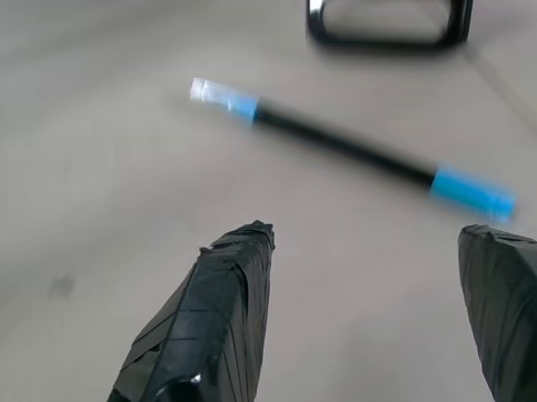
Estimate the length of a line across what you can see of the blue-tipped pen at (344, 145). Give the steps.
True size ≈ 15.2 cm
Edge pixels: (192, 88), (514, 210)
Size in the image = √((514 - 192)² + (210 - 88)²) = 344 px
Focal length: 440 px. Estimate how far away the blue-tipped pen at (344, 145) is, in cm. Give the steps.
Distance from the camera = focal length × true size / size in the image = 440 × 15.2 / 344 = 19.4 cm
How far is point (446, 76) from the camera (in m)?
0.211
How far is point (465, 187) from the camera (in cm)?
17.7
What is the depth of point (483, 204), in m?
0.175
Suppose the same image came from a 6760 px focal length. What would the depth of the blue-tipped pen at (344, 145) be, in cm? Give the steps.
Distance from the camera = focal length × true size / size in the image = 6760 × 15.2 / 344 = 298.7 cm
